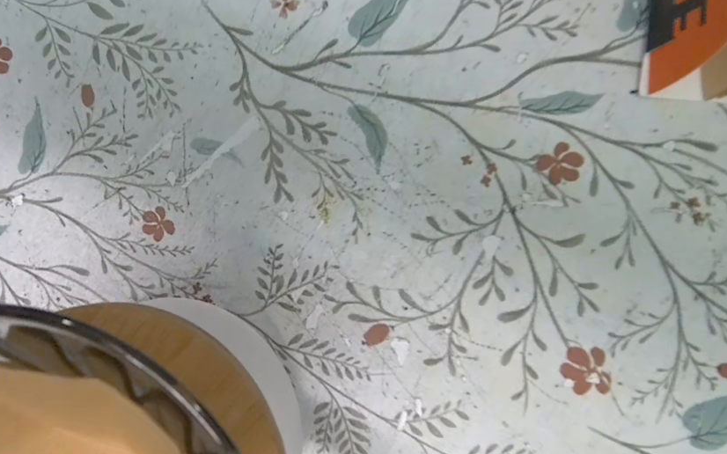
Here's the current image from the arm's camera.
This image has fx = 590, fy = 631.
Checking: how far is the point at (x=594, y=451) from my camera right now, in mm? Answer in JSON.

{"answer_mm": 256}

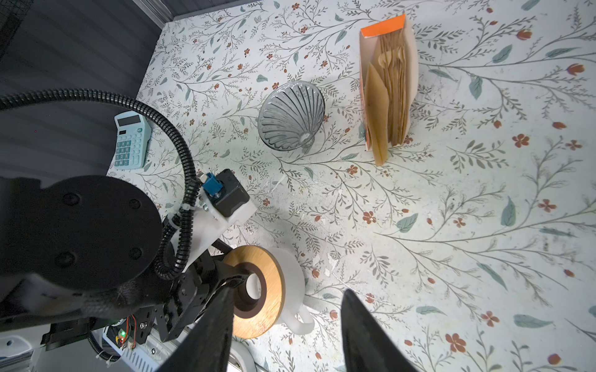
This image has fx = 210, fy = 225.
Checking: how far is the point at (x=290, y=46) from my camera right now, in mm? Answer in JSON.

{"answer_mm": 461}

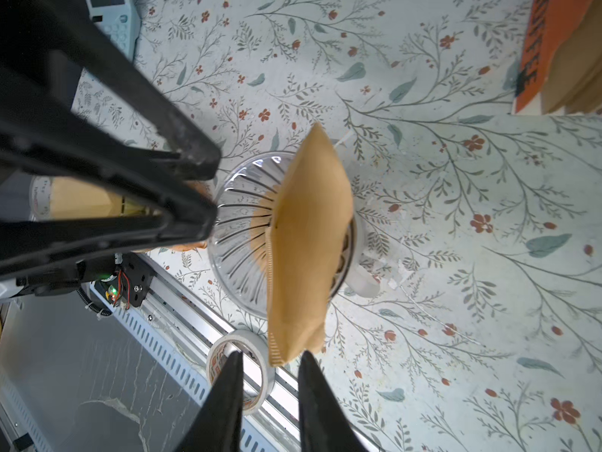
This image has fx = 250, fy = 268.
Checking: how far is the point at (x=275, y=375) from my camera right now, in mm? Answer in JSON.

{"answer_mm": 337}

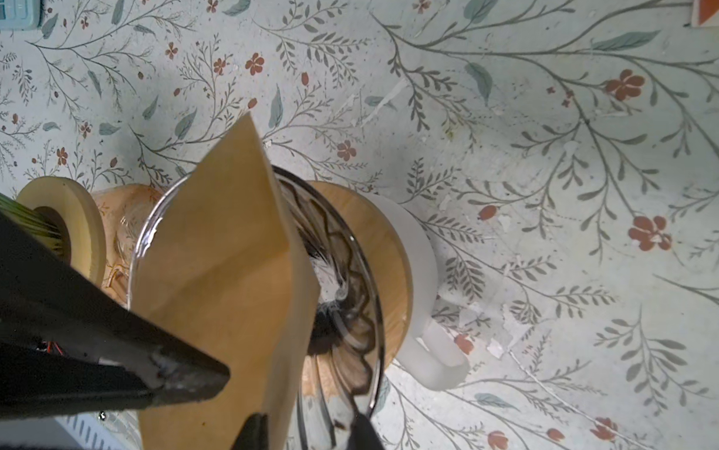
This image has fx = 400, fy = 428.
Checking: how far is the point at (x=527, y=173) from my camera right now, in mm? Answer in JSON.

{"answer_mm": 251}

